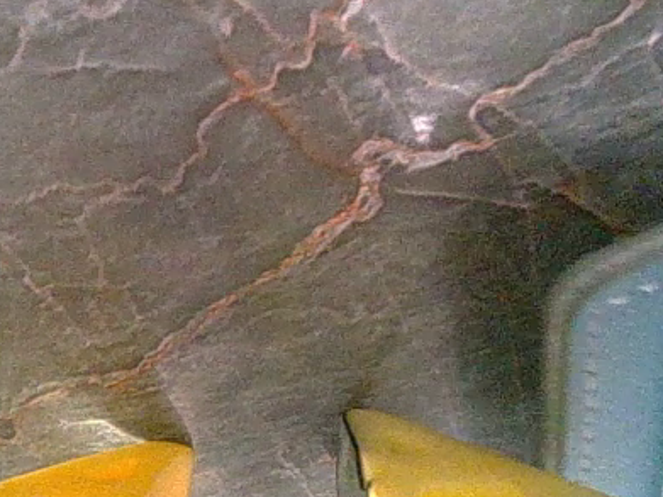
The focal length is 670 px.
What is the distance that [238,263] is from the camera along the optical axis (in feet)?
0.238

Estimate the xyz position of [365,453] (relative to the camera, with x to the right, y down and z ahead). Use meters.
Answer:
(0.004, 0.024, 0.080)

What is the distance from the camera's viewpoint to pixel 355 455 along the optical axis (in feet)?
0.264

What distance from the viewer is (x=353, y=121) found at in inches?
2.57

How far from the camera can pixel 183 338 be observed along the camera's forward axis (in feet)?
0.255

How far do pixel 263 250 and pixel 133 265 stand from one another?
0.014 meters

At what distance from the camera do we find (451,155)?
2.78 inches

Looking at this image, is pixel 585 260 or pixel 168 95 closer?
pixel 168 95

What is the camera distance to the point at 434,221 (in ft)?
0.248

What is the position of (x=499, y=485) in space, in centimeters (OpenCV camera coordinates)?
(1.7, 2.5, 7.5)

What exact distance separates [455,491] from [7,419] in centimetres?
5.3

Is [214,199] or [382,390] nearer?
[214,199]

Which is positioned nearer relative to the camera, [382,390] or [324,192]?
[324,192]

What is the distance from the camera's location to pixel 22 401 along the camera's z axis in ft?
0.256

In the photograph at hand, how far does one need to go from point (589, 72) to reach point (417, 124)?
0.058 ft

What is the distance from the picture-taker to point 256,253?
0.072 m

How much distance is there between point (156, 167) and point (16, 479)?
0.039m

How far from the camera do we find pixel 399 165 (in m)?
0.070

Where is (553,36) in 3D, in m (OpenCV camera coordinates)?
(0.021, -0.020, 0.065)
